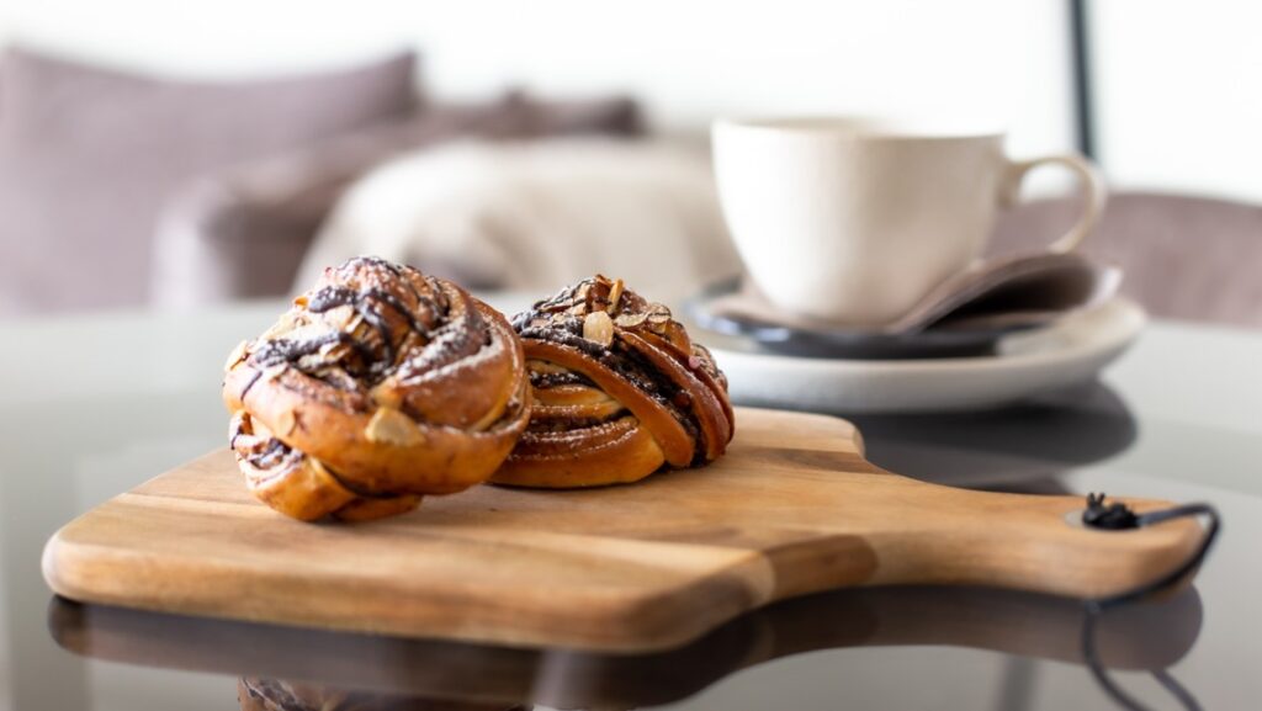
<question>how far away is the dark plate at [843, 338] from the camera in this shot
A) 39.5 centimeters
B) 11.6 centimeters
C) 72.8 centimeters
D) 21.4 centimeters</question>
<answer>C</answer>
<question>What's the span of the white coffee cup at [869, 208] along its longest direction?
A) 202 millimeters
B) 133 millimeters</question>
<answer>B</answer>
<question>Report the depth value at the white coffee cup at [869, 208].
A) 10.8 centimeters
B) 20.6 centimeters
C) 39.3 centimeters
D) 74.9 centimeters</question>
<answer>D</answer>
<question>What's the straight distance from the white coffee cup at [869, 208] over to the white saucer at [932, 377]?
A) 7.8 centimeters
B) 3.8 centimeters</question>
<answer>A</answer>
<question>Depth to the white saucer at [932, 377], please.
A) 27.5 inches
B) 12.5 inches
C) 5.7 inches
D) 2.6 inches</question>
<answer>A</answer>
